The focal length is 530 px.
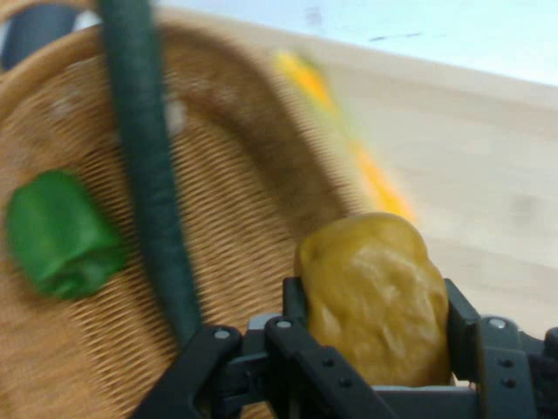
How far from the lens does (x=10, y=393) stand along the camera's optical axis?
1.141ft

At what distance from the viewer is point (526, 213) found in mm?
397

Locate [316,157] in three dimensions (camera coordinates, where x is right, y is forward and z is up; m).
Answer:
(0.025, 0.361, 0.035)

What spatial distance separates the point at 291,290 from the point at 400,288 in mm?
34

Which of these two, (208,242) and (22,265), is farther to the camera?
(208,242)

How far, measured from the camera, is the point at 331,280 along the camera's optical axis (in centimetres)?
15.9

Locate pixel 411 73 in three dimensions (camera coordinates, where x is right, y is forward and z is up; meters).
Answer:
(0.108, 0.432, 0.110)

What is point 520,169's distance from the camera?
0.406 m

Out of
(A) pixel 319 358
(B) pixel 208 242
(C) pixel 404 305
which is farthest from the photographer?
(B) pixel 208 242

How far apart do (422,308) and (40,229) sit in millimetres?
286

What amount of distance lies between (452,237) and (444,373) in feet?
0.862

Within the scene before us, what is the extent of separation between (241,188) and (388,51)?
16.8cm

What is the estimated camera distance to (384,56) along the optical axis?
0.437m

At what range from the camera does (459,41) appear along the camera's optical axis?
1.432 ft

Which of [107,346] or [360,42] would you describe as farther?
[360,42]

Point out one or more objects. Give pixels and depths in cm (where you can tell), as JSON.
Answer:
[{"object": "long dark green cucumber", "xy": [148, 175]}, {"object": "oval woven wicker basket", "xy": [254, 228], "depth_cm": 40.3}]

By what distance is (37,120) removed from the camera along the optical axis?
41.1 cm

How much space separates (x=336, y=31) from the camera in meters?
0.446
